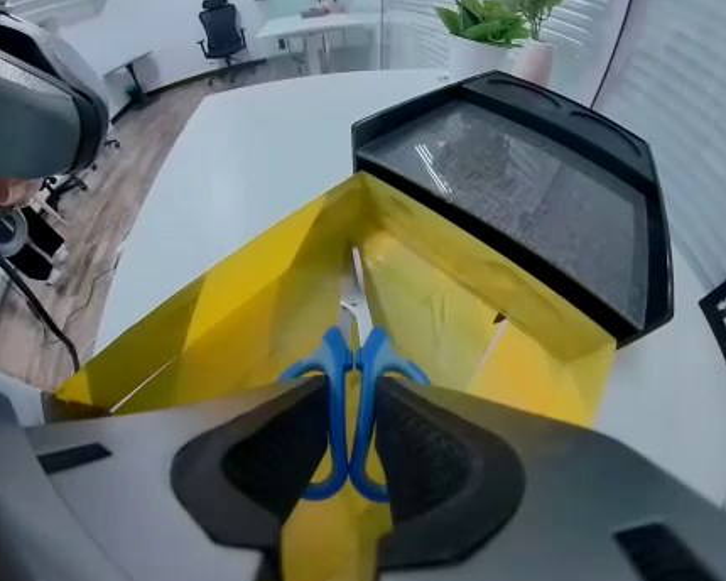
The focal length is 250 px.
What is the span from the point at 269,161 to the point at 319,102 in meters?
0.176

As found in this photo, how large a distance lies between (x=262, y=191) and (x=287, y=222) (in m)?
0.109

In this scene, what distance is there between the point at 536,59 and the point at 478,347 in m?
0.370

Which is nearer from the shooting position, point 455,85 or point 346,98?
point 455,85

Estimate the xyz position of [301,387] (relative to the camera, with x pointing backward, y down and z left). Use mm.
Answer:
(-99, 39, 24)

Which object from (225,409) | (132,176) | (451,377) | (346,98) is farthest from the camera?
(132,176)

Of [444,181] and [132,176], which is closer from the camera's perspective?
[444,181]

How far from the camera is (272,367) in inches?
5.81

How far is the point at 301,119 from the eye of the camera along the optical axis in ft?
0.989

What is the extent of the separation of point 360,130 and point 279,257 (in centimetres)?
9.9

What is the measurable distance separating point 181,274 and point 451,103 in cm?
28.0

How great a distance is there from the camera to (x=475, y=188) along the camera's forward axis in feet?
0.451

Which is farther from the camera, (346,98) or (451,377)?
(346,98)

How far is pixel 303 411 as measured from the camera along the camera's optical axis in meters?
0.091

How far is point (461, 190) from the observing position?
13.6 cm

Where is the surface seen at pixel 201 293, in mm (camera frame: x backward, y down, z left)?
(-129, 3, 90)

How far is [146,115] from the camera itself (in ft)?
7.370

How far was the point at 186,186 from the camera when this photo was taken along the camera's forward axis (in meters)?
0.233

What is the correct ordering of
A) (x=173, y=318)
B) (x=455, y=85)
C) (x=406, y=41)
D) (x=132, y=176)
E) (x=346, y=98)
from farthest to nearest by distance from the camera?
(x=132, y=176), (x=406, y=41), (x=346, y=98), (x=455, y=85), (x=173, y=318)

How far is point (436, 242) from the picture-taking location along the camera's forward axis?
16.4cm

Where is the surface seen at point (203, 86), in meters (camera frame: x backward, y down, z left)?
(-2.547, -2.841, 2.293)

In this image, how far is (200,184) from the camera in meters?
0.233

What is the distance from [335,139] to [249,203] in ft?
0.452
